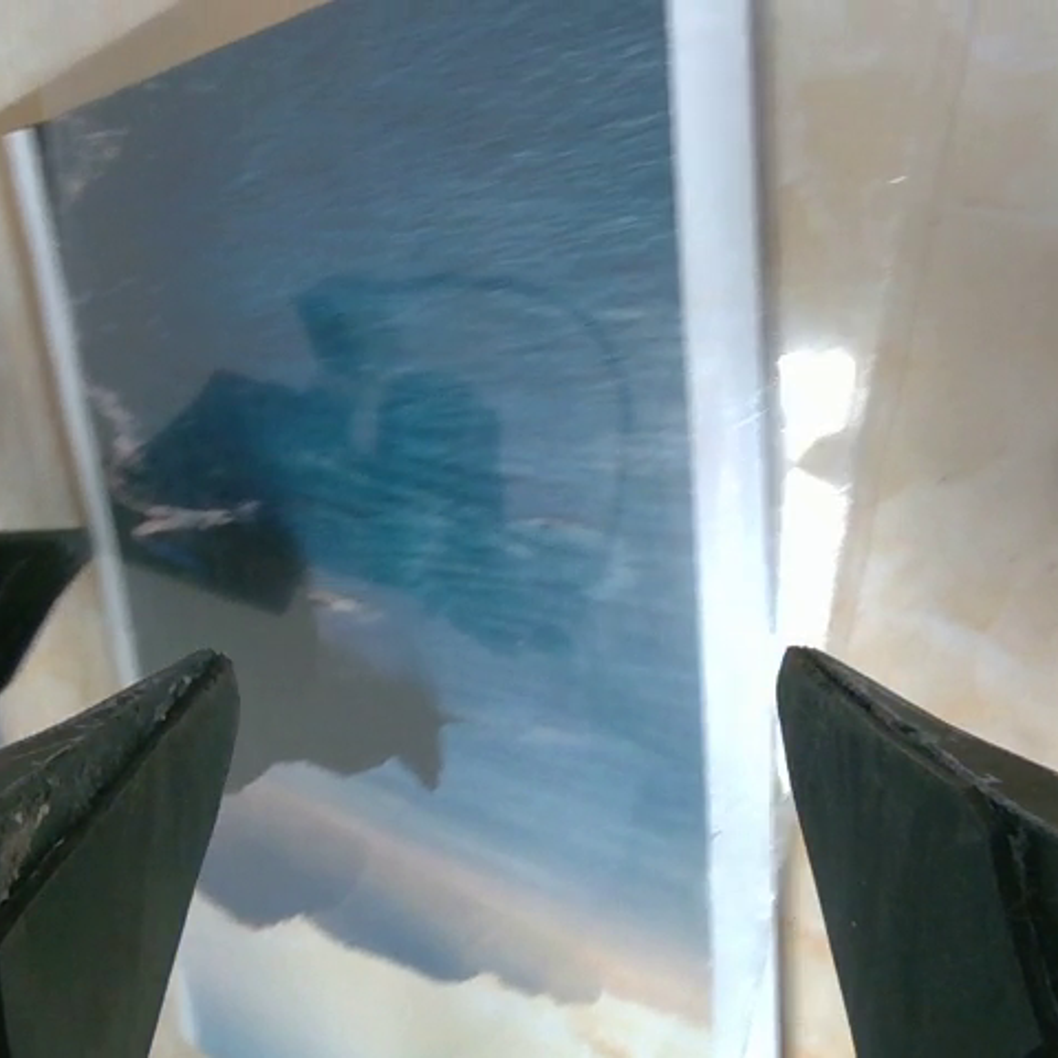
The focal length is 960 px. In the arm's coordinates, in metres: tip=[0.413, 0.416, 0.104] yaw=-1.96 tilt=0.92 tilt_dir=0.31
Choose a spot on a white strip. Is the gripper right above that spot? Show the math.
White strip: pixel (728, 479)
Spot straight below the gripper: (741, 574)
Gap right in the image ≈ -0.003 m
Gap up in the image ≈ 0.020 m
Image right, in the arm's axes = (cos(yaw), sin(yaw)) = (cos(-1.96), sin(-1.96)) = (-0.379, -0.925)
Image up, in the arm's axes = (-sin(yaw), cos(yaw)) = (0.925, -0.379)
Move = gap right * image right + gap up * image up = -0.003 * (-0.379, -0.925) + 0.020 * (0.925, -0.379) = (0.020, -0.005) m
New position = tip + move = (0.413, 0.416) + (0.020, -0.005) = (0.433, 0.411) m
Distance to move = sqrt(0.020^2 + (-0.005)^2) = 0.021 m
Lined up (within 0.02 m)? 0.021 >= 0.02, so no
